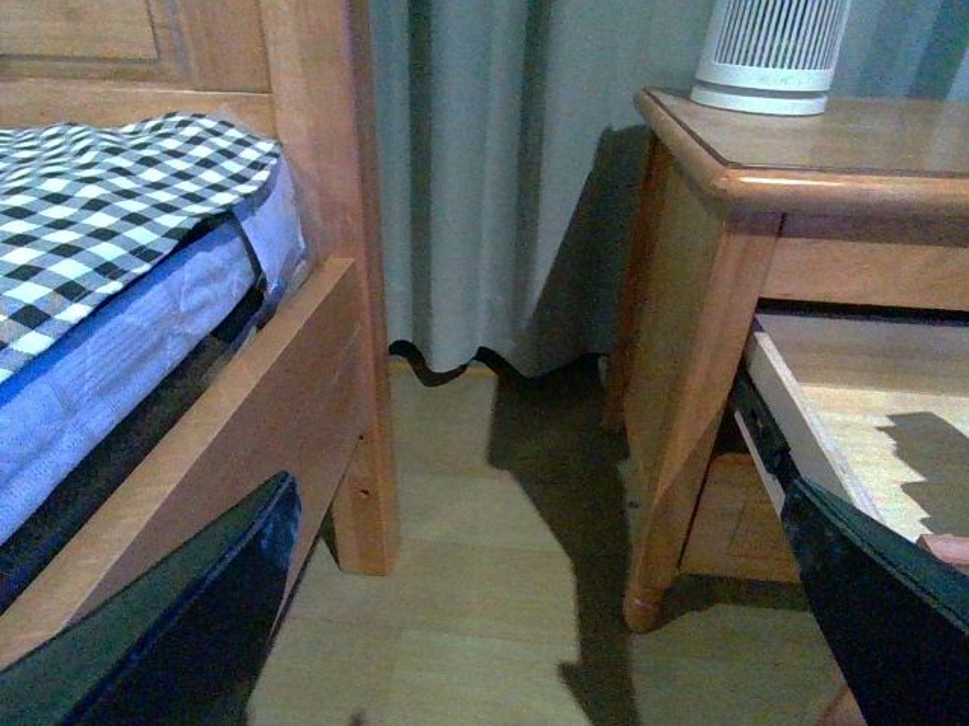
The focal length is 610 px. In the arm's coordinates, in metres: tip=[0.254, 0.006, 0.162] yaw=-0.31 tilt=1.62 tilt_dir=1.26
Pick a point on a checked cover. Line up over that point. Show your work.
Checked cover: pixel (106, 198)
Spot straight below the gripper: below the image
Offset right in the image ≈ -0.189 m
Offset up in the image ≈ 0.212 m
Image right, in the arm's axes = (cos(yaw), sin(yaw)) = (cos(-0.31), sin(-0.31)) = (0.952, -0.305)
Image up, in the arm's axes = (-sin(yaw), cos(yaw)) = (0.305, 0.952)
Move = offset right × image right + offset up × image up = -0.189 × (0.952, -0.305) + 0.212 × (0.305, 0.952) = (-0.115, 0.259) m
Target = tip + move = (0.254, 0.006) + (-0.115, 0.259) = (0.139, 0.265) m
Distance to move = √((-0.115)² + 0.259²) = 0.283 m
Lined up to begin with (within 0.02 m)? 0.283 ≥ 0.02, so no
